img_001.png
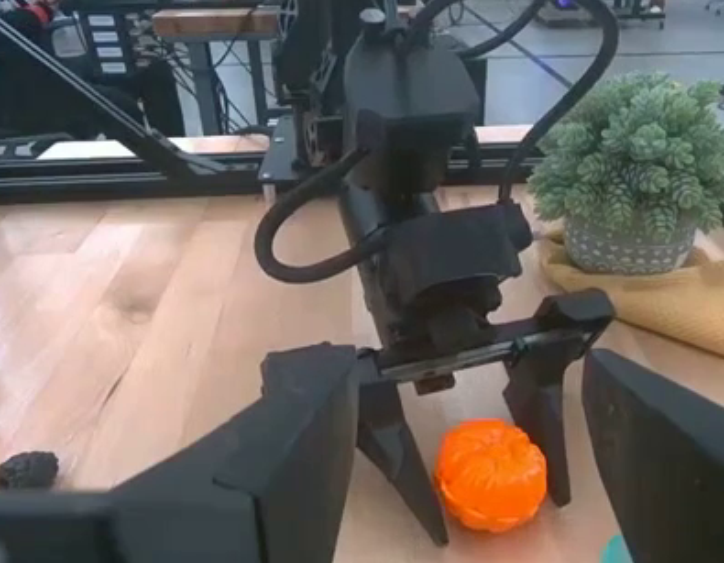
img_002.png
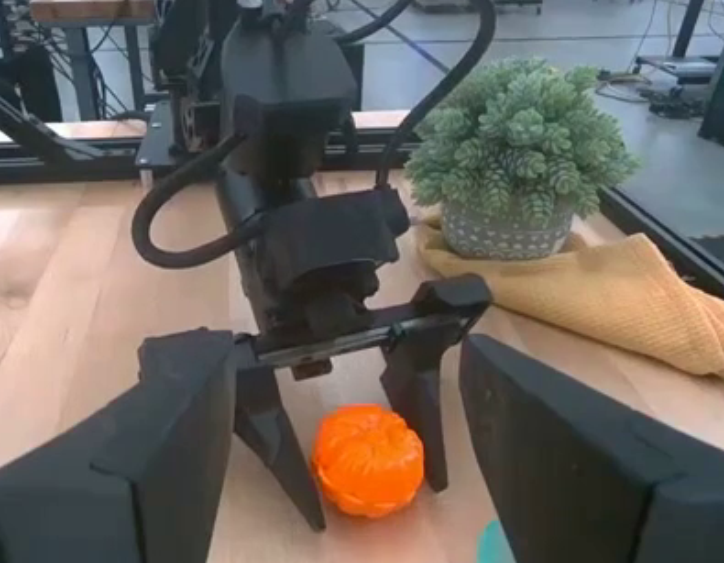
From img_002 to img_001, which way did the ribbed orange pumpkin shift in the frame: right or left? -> Right.
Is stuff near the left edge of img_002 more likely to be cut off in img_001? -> No.
